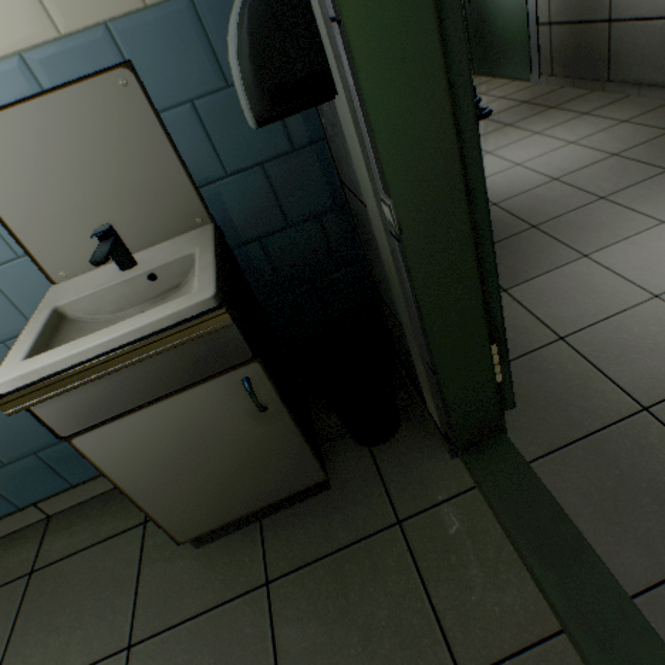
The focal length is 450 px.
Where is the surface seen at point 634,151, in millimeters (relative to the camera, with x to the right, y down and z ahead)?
(2238, -1336, 3184)

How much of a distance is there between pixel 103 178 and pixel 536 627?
1888mm

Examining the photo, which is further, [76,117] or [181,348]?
[76,117]

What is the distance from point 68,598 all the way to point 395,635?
1.31m

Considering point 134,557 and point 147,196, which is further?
point 134,557

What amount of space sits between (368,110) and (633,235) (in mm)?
2140

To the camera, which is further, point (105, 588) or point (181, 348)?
point (105, 588)

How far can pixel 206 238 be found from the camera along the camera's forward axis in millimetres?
1564

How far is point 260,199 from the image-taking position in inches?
67.3

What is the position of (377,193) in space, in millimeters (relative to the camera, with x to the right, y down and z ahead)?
(121, -354, 1166)

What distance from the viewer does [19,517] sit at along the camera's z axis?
221 centimetres

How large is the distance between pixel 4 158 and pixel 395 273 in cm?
123

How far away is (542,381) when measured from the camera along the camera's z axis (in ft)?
6.07

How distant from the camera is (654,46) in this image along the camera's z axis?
3660 mm

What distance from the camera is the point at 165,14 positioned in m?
1.39

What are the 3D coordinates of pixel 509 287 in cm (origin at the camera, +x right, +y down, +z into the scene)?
(98, -24, 242)

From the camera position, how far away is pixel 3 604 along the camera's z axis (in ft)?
6.34

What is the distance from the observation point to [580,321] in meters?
2.04

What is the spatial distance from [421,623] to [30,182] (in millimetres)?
1809

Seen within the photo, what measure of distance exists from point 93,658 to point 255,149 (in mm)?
1826

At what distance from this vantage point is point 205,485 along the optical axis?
1.59 meters

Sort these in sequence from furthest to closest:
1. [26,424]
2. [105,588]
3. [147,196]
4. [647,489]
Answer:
[26,424] > [105,588] > [147,196] > [647,489]

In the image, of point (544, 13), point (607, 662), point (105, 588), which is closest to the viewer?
point (607, 662)
